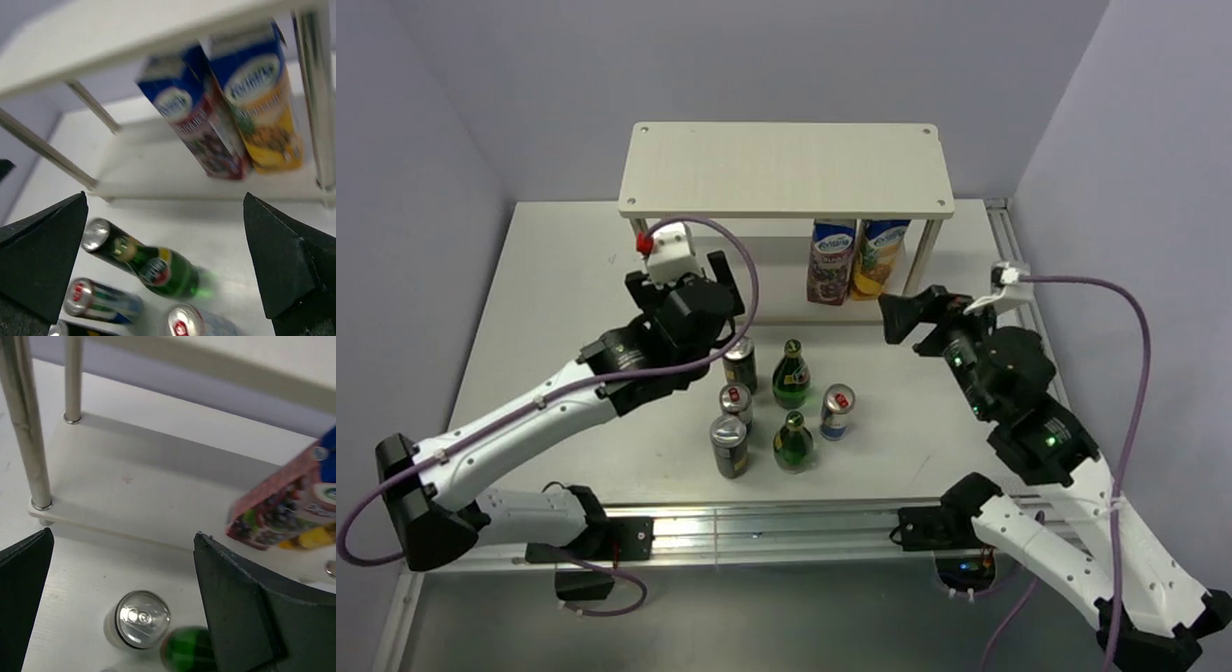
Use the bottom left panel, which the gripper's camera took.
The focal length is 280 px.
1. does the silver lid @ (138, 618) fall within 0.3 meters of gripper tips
yes
